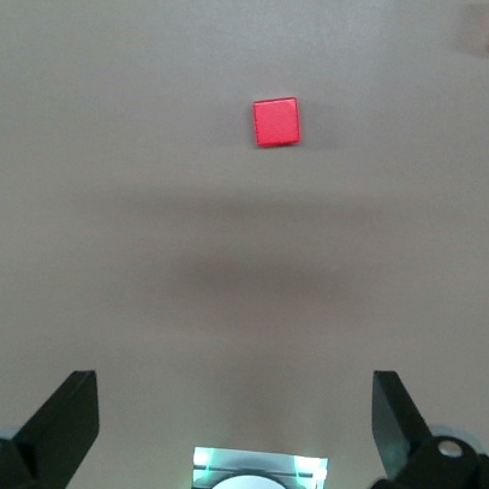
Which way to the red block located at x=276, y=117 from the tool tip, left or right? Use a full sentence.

The red block located at x=276, y=117 lies to the gripper's right.

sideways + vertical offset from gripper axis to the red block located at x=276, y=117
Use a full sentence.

The alignment correction needed for the red block located at x=276, y=117 in the tool frame is 2.2 cm right and 13.0 cm up.

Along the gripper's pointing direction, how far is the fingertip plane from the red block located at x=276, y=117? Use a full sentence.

To be level with the red block located at x=276, y=117, the gripper must still advance 37.3 cm.

